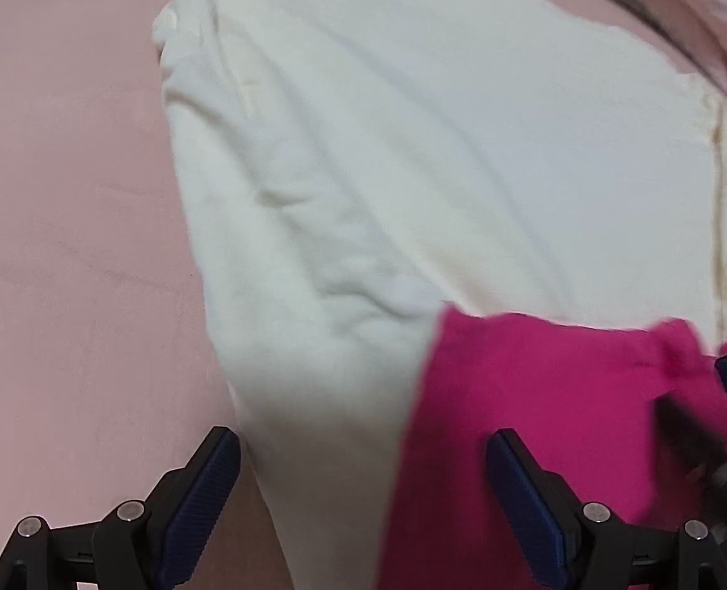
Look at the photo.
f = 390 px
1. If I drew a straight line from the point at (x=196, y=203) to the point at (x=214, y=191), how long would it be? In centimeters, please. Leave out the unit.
0.9
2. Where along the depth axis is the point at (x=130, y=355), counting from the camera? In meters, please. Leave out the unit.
0.123
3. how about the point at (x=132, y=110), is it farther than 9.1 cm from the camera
yes
